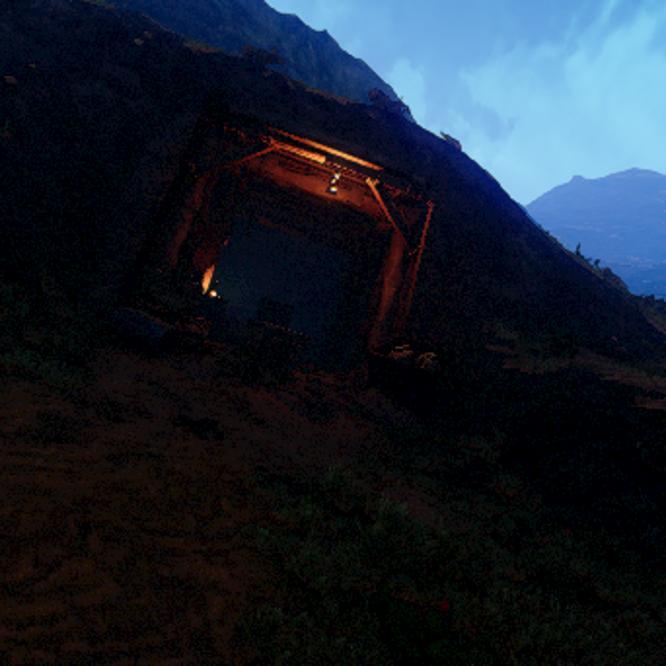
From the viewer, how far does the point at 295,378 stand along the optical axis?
11151mm

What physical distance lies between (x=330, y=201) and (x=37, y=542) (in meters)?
12.1

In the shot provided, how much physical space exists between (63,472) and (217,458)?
1.85m

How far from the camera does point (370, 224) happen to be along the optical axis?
53.7 feet

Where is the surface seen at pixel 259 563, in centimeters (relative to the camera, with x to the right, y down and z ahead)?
(-48, 153, 410)

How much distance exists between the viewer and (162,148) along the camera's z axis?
46.2 feet

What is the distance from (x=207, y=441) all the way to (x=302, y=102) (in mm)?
13467

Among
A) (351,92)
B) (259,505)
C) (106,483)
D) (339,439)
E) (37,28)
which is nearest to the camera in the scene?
(106,483)

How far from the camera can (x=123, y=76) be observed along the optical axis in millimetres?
15377

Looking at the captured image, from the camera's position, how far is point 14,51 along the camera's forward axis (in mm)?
15542

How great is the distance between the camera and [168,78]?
51.4 ft

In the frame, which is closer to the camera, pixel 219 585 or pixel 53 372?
pixel 219 585

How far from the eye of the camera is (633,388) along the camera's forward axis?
986 centimetres

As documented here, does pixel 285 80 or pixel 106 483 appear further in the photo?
pixel 285 80

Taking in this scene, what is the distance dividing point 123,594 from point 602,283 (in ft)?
56.5

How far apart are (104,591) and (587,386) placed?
887 centimetres

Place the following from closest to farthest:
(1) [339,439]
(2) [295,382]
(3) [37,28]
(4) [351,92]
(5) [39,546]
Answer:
(5) [39,546], (1) [339,439], (2) [295,382], (3) [37,28], (4) [351,92]

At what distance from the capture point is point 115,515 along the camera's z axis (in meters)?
4.09

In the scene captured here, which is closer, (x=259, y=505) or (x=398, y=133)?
(x=259, y=505)

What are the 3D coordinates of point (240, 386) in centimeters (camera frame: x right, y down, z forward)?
(-148, 88, 1015)

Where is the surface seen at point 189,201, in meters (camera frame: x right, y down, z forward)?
(-3.06, -2.82, 13.57)

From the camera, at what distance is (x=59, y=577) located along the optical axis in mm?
3119

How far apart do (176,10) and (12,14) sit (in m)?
23.8
